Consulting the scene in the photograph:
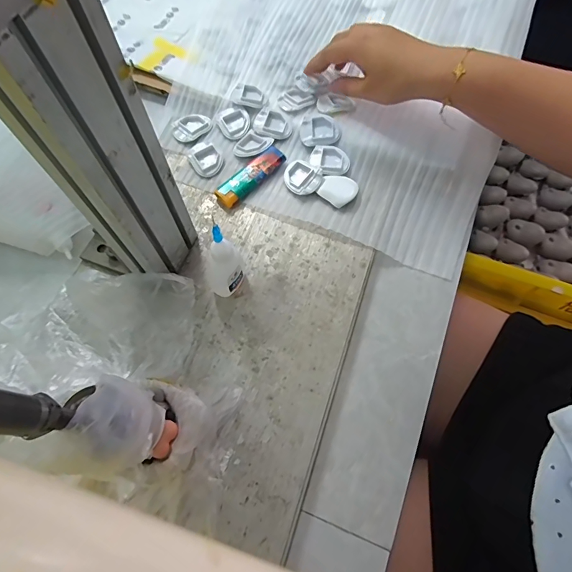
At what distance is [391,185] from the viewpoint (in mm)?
378

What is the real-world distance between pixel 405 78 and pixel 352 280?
0.19m

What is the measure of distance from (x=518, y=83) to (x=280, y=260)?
0.24 metres

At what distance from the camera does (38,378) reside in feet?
0.91

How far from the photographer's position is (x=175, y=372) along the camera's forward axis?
306 millimetres

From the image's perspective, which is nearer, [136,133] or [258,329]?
[136,133]

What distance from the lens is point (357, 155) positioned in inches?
15.00

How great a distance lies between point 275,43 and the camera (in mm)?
443

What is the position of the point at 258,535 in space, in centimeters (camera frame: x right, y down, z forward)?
(-1.9, 17.2, 26.6)

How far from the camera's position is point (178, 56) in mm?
456

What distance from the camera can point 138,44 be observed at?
45.9cm

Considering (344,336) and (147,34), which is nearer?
(344,336)

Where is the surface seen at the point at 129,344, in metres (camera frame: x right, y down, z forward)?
(-0.124, 0.046, 0.304)

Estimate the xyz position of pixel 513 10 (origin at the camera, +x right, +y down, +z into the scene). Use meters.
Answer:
(0.274, -0.332, 0.465)

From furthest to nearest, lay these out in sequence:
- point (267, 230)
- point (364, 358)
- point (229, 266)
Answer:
point (267, 230) → point (364, 358) → point (229, 266)

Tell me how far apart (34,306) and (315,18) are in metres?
0.43

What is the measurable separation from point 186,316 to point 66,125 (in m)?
0.18

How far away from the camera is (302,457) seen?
28.5 centimetres

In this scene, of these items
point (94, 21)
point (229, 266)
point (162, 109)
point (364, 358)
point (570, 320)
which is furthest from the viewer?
point (570, 320)

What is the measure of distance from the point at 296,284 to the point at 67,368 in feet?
0.63

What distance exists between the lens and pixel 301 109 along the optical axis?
40.9 centimetres

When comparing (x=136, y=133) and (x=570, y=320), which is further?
(x=570, y=320)

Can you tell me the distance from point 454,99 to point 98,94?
28.9 cm
